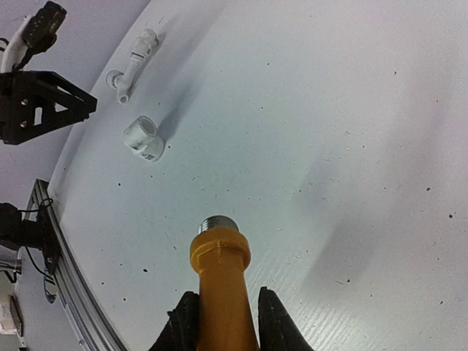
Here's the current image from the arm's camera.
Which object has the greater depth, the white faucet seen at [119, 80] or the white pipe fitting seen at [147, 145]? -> the white faucet
